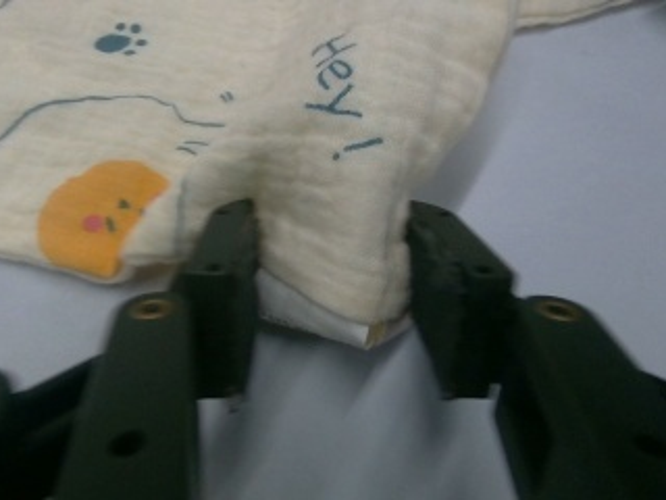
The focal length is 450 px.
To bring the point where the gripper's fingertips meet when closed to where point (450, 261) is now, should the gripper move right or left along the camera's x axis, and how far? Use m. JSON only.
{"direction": "right", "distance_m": 0.019}

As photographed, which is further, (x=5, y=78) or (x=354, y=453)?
(x=5, y=78)

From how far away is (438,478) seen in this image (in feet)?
0.315

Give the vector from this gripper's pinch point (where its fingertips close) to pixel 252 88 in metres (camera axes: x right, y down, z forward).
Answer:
(-0.026, -0.051, 0.024)

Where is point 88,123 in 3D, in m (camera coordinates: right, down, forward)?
(-0.072, -0.037, 0.127)

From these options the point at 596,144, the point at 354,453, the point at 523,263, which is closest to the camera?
the point at 354,453

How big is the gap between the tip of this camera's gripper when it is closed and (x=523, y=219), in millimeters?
53

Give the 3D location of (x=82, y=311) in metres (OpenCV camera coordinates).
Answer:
(-0.060, 0.015, 0.104)

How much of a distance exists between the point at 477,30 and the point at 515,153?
0.150ft

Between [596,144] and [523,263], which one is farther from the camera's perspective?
[596,144]

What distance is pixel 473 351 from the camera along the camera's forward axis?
7.7 cm

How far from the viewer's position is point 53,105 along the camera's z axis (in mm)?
129

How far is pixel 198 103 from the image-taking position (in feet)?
0.438

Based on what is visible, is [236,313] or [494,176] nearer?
[236,313]

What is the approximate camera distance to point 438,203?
125mm

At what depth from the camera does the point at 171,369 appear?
6.0 centimetres

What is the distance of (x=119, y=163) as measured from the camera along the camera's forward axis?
12.0 cm

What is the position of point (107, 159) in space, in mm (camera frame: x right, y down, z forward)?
(-63, -25, 122)

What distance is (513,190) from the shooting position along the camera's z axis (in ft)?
0.426

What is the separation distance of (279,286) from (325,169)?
0.025 metres

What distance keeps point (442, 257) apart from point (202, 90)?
0.094 meters

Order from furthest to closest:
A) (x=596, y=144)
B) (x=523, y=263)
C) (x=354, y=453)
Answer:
(x=596, y=144) → (x=523, y=263) → (x=354, y=453)

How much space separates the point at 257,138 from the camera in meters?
0.092

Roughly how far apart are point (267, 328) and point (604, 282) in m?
0.087

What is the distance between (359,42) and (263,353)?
7.1cm

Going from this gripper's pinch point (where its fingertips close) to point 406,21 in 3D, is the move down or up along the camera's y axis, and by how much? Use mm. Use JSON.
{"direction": "up", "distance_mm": 49}

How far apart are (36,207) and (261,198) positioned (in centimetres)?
6.6
